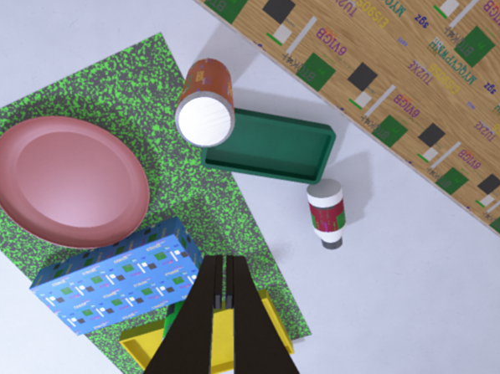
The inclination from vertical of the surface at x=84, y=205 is 90 degrees.
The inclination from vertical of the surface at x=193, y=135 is 89 degrees.
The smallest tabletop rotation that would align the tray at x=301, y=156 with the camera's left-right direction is 13 degrees.
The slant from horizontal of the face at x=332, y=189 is 90 degrees.
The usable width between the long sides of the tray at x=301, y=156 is 68 millimetres.
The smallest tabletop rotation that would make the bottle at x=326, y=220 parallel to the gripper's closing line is 74 degrees.
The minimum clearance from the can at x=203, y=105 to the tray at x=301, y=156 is 5 millimetres.
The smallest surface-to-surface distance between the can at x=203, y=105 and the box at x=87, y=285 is 179 millimetres.
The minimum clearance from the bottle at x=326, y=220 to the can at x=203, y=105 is 168 millimetres.
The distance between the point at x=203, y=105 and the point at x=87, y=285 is 371 millimetres.
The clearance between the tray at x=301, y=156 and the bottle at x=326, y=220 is 7 millimetres.
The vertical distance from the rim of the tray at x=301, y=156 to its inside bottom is 14 millimetres.
